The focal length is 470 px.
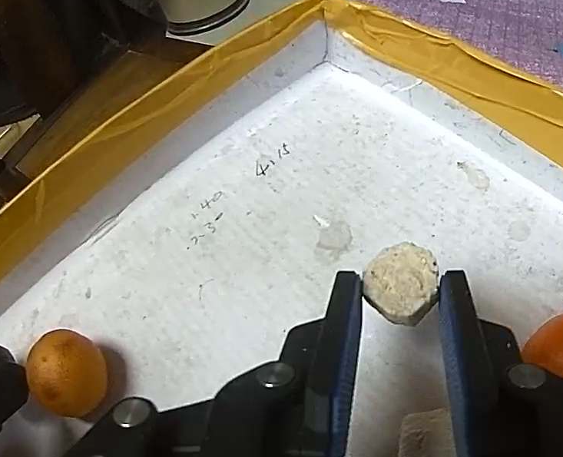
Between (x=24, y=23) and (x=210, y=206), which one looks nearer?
(x=210, y=206)

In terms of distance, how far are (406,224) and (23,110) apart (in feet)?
2.582

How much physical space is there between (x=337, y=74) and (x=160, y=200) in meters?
0.102

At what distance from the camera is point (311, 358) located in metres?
0.086

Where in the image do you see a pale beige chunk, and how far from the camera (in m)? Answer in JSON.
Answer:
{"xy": [399, 283], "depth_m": 0.114}

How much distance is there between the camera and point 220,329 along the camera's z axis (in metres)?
0.164

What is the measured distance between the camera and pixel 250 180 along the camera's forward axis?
196mm

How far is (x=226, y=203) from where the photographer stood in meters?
0.192

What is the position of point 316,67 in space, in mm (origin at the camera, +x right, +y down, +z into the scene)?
(16, -79, 225)

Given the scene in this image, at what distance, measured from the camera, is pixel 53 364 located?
14.1 centimetres

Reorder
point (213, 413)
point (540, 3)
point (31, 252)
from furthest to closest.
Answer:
point (540, 3) > point (31, 252) > point (213, 413)

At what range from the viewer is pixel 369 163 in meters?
0.187

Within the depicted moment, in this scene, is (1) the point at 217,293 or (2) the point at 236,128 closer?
(1) the point at 217,293

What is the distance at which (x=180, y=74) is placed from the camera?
18.2cm

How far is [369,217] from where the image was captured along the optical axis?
174mm

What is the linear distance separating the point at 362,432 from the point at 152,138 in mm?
137

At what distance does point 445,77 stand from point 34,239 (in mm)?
182

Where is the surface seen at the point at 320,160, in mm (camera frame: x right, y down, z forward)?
(16, -28, 194)
